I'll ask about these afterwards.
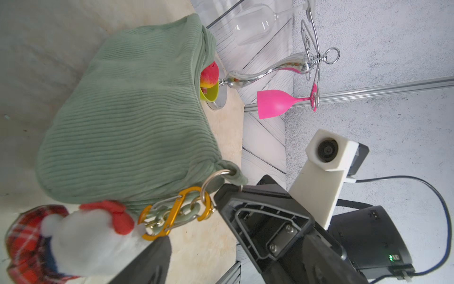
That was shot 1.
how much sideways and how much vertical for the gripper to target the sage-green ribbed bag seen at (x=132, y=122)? The alignment correction needed for the sage-green ribbed bag seen at (x=132, y=122) in the gripper's own frame is 3.4 inches to the left and 1.8 inches up.
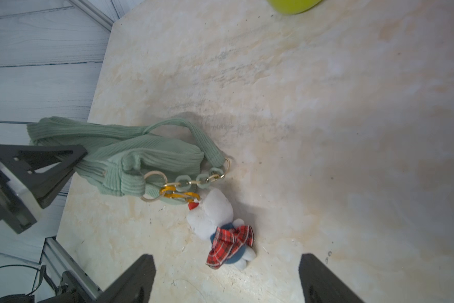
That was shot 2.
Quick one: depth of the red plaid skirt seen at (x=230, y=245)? In this image, the depth of the red plaid skirt seen at (x=230, y=245) is roughly 7.3 inches.
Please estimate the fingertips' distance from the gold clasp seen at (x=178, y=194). The straight-line distance between the gripper tips and the gold clasp seen at (x=178, y=194) is 5.4 inches.
